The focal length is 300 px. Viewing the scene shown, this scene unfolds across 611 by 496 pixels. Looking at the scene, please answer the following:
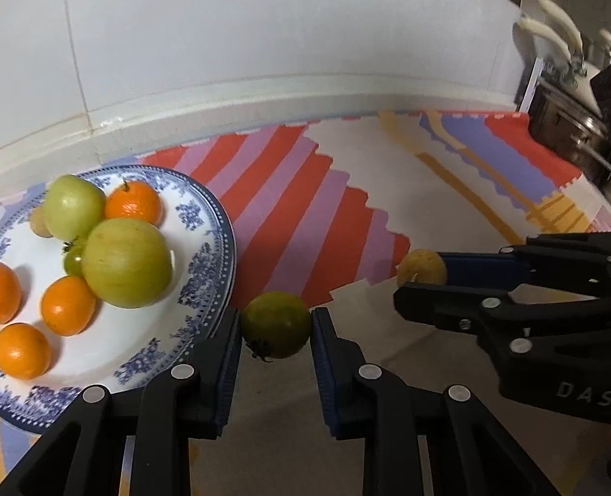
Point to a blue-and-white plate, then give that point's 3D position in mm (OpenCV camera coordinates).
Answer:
[206,278], at (-54, 17, 156)

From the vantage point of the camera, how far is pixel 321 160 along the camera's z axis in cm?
26.9

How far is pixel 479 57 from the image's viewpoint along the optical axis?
13.67 inches

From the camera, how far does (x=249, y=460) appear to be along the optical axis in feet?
0.351

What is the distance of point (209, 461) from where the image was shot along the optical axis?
4.06 inches

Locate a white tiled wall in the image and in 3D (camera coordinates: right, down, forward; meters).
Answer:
[279,54], at (-0.021, -0.187, 0.247)

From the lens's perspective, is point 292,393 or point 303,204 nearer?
point 292,393

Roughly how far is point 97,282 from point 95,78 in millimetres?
190

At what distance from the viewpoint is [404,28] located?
0.896ft

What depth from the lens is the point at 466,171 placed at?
0.297 metres

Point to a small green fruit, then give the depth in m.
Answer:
[276, 323], 0.112 m

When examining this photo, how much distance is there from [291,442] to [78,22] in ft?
1.051

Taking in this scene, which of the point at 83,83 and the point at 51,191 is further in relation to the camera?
the point at 83,83

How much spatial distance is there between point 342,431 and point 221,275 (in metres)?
0.110

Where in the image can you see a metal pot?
(571, 128)

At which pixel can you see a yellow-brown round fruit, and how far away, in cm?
(421, 267), 13.6 cm

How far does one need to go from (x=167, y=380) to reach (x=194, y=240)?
0.118 metres

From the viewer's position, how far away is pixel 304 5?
21.5 cm

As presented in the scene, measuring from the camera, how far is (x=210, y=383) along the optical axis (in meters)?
0.076

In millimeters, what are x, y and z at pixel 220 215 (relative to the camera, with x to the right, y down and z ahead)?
(-55, -21, 188)

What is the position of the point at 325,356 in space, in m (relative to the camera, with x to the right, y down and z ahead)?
(0.007, 0.035, 0.092)

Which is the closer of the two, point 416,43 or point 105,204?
point 105,204
